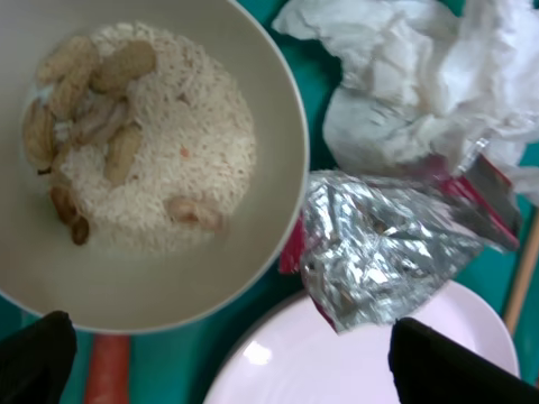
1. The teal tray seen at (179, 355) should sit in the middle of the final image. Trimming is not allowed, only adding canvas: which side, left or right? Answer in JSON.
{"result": "left"}
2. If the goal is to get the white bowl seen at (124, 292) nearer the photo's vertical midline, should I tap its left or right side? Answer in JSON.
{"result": "left"}
